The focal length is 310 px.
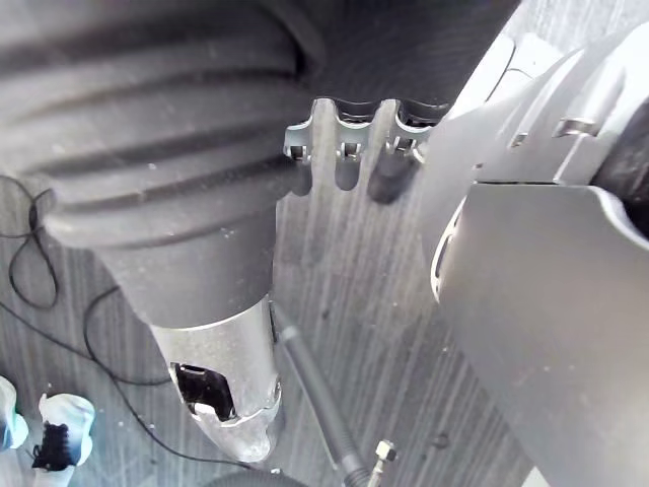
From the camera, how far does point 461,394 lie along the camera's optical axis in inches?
27.41

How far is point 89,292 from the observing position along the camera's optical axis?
70.8 cm

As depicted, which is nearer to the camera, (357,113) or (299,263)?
(357,113)

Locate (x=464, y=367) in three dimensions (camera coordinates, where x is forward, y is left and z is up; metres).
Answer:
(0.675, -0.329, -0.245)

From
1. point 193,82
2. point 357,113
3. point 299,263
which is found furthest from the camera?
point 299,263

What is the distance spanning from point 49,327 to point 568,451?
39.02 inches

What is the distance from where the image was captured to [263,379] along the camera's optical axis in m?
0.074

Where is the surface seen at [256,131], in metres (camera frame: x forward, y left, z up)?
(0.047, 0.009, 0.019)

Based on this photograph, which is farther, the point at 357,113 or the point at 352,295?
the point at 352,295

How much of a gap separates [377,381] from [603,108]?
70.8cm

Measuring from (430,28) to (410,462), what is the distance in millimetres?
934

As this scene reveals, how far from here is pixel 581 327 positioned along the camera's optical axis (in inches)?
3.51

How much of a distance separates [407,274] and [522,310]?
529mm

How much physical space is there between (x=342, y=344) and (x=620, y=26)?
743 mm

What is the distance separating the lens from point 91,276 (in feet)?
2.283

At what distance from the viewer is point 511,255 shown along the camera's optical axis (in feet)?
0.396

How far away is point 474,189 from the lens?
15.3cm

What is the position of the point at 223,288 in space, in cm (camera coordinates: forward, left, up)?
(5.8, 1.7, -0.6)

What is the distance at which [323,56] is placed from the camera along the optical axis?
54mm

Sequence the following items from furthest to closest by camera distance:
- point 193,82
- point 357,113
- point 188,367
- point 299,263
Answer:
point 299,263
point 357,113
point 188,367
point 193,82

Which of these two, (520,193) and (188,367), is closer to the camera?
(188,367)

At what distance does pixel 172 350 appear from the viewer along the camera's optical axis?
6.3 cm

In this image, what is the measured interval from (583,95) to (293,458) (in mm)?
923
